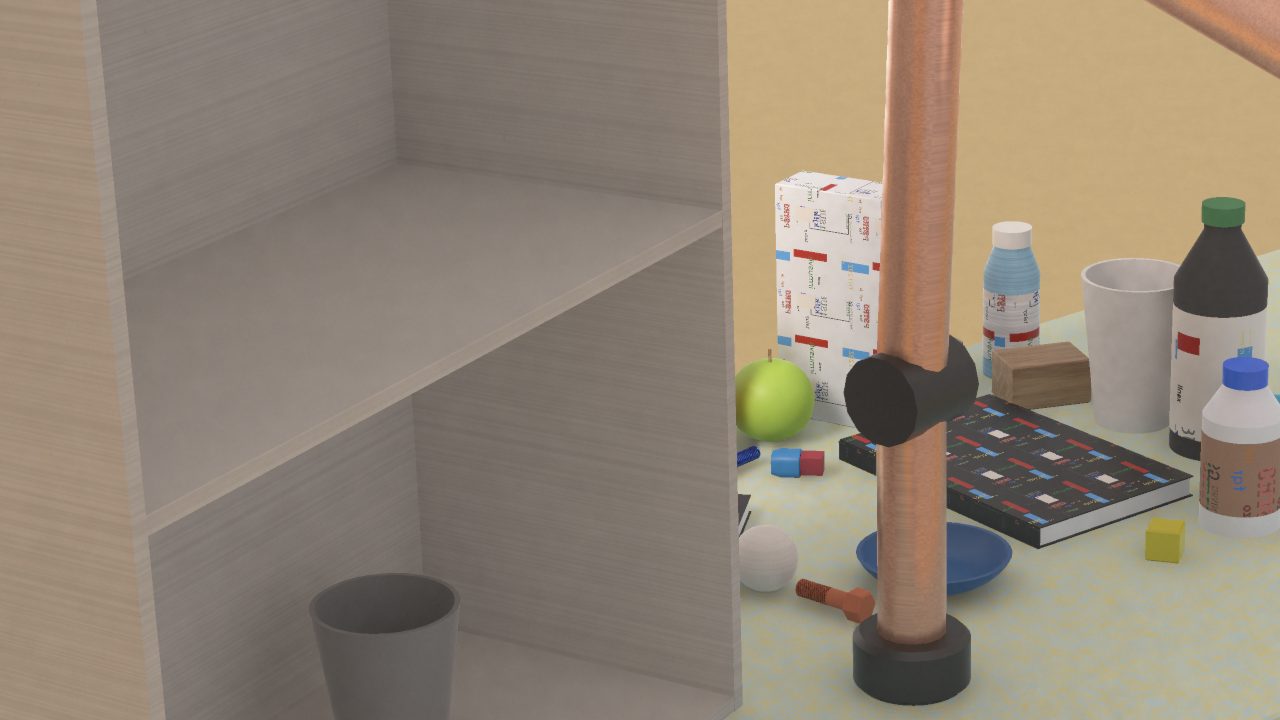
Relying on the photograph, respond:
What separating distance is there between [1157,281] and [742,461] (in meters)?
0.342

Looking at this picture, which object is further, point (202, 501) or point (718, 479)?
point (718, 479)

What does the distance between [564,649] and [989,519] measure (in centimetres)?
34.8

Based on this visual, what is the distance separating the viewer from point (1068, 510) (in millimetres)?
1999

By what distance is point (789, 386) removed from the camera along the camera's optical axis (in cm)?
214.8

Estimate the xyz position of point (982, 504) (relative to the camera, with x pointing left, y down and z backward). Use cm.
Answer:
(-23.2, 9.8, -201.6)

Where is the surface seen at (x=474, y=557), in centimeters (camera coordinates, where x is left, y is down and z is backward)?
(10.2, 12.2, -183.9)

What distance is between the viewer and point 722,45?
1.634m

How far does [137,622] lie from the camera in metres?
1.280

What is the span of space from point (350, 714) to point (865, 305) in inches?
24.86

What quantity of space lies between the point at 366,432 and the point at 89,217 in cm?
58.2

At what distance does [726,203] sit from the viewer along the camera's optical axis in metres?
1.665

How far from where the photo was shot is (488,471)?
5.944 feet

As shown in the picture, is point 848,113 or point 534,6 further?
point 848,113

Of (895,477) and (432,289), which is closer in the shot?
(432,289)

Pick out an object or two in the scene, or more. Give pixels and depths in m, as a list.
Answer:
- book [1038,474]: 2.061 m
- plug [797,462]: 2.101 m

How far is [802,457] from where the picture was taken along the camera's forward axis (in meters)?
2.103

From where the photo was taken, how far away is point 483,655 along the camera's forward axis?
1830 mm
